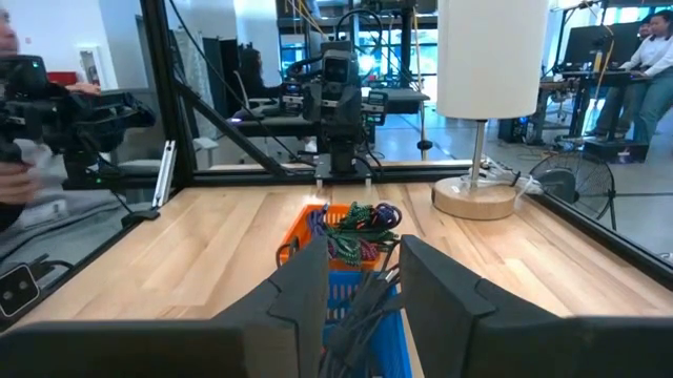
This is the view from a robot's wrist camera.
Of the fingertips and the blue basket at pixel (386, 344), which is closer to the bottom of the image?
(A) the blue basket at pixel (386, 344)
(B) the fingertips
(A) the blue basket at pixel (386, 344)
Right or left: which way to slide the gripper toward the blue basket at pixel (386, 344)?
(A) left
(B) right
(B) right
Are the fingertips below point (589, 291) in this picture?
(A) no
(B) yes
(A) no
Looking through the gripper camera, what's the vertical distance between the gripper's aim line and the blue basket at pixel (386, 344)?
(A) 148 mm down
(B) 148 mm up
(A) 148 mm down
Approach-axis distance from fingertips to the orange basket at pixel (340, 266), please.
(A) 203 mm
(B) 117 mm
(A) 203 mm
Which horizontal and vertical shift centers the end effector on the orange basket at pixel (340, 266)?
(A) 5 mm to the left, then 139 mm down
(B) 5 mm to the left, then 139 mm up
(A) 5 mm to the left, then 139 mm down
